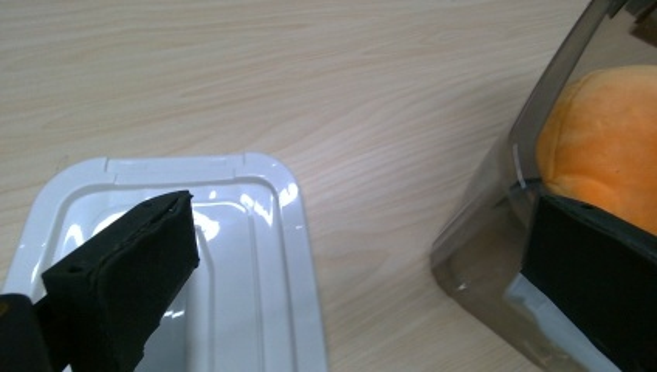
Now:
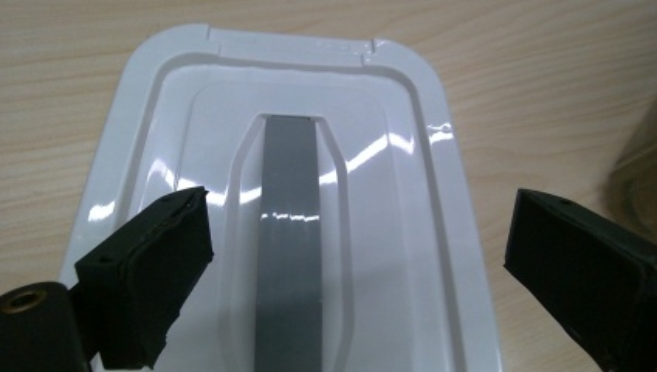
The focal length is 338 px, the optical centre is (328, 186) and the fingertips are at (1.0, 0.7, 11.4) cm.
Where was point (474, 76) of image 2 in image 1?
[335, 169]
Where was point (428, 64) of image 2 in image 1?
[287, 169]
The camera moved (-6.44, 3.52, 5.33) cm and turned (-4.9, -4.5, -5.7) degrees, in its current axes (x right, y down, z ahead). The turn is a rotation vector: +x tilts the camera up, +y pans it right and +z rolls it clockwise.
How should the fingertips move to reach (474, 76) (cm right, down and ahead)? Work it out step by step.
Match in image 1: (335, 169)
Lens distortion: small
With the camera's turn undone = (335, 169) rotated by (4.9, 4.5, 5.7) degrees = (365, 142)
Disparity in x = 365 - 474 = -109 px
Pixels from centre = 365 - 328 = 37 px
Depth = (focal length × move right - pixels from centre × move ahead) / disparity = (338 × (-6.44) - 37 × 5.33) / (-109) = (-2176.72 - 197.21) / (-109) = -2373.93 / (-109) = 21.8 cm
Right of the camera = (x - centre x) × depth / focal length = (474 - 328) × 21.8 / 338 = 9.4 cm
Down from the camera = (y - centre y) × depth / focal length = (76 - 186) × 21.8 / 338 = -7.1 cm
From the fingertips = (right, down, depth) - fingertips = (9.4, -7.1, 21.8) - (1.0, 0.7, 11.4) = (8.4, -7.8, 10.4) cm
Between the fingers? no
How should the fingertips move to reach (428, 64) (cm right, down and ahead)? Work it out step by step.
Match in image 1: (287, 169)
Lens distortion: small
With the camera's turn undone = (287, 169) rotated by (4.9, 4.5, 5.7) degrees = (317, 137)
Disparity in x = 317 - 428 = -111 px
Pixels from centre = 317 - 328 = -11 px
Depth = (focal length × move right - pixels from centre × move ahead) / disparity = (338 × (-6.44) - (-11) × 5.33) / (-111) = (-2176.72 - (-58.63)) / (-111) = -2118.09 / (-111) = 19.1 cm
Right of the camera = (x - centre x) × depth / focal length = (428 - 328) × 19.1 / 338 = 5.7 cm
Down from the camera = (y - centre y) × depth / focal length = (64 - 186) × 19.1 / 338 = -6.9 cm
From the fingertips = (right, down, depth) - fingertips = (5.7, -6.9, 19.1) - (1.0, 0.7, 11.4) = (4.7, -7.6, 7.7) cm
Between the fingers? no
